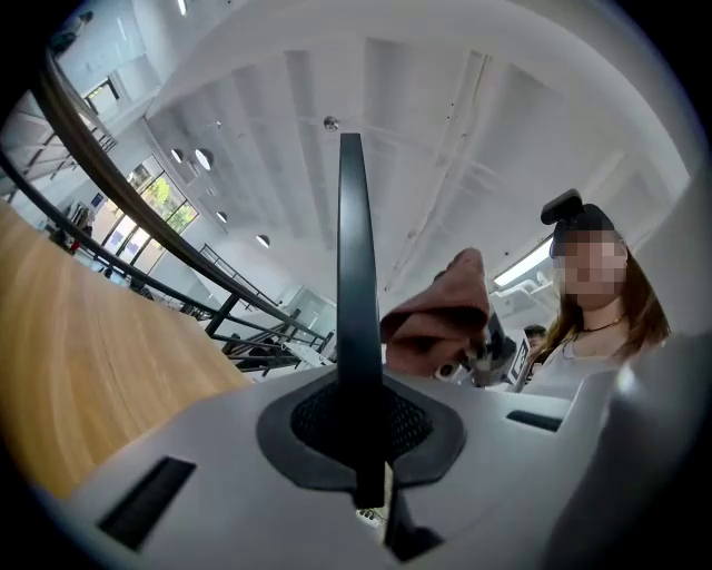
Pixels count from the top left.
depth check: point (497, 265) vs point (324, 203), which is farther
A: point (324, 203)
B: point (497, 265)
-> A
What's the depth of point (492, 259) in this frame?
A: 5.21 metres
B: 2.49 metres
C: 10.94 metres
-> B
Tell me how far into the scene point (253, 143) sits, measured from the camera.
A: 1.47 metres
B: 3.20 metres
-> B
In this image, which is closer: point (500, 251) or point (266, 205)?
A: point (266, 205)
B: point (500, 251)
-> B
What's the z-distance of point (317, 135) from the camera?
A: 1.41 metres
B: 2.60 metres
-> B
